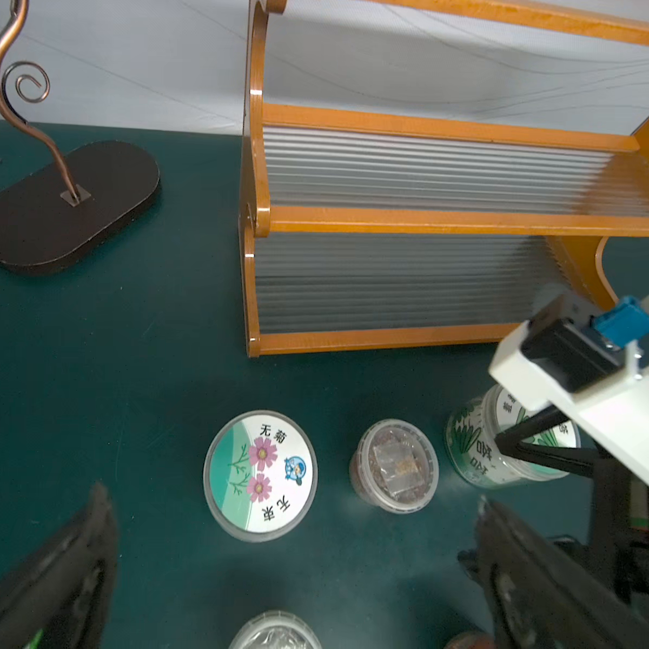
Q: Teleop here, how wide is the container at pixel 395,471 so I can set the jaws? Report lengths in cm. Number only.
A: 7.3
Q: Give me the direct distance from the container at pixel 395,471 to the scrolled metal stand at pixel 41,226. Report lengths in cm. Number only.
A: 44.0
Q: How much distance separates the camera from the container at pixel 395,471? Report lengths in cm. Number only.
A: 30.6
